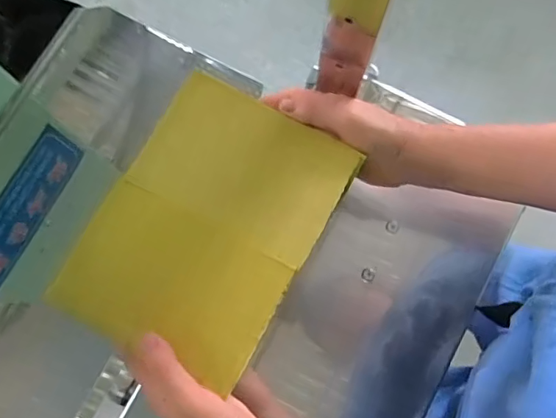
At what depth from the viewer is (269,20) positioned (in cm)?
137.7

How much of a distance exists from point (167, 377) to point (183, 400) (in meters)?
0.020

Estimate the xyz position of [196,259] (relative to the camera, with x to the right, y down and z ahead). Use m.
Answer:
(-0.064, 0.039, 0.378)

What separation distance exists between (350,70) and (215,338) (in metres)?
0.251

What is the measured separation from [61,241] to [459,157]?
0.603m

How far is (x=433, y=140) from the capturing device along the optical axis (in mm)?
389

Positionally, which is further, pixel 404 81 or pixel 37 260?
pixel 404 81

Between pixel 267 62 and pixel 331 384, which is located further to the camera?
pixel 267 62

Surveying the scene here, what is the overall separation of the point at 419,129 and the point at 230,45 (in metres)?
1.051

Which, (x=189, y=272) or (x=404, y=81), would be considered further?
(x=404, y=81)

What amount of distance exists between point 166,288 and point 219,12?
1.162 meters

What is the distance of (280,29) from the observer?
137.8 cm

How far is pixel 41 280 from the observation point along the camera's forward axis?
2.376ft

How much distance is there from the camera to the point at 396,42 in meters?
1.522

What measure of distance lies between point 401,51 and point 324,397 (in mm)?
1193

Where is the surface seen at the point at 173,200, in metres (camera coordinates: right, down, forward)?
(-0.084, -0.007, 0.387)

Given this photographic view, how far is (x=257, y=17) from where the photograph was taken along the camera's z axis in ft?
4.512

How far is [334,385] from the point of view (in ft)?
2.362

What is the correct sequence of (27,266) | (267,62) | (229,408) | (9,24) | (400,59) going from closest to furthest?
1. (229,408)
2. (9,24)
3. (27,266)
4. (267,62)
5. (400,59)

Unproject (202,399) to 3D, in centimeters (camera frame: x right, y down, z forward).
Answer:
(-5.5, 13.8, 34.9)

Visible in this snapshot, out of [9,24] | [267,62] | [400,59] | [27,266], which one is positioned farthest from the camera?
[400,59]

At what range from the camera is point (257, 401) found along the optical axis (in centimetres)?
53.0

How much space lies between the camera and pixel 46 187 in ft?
2.132
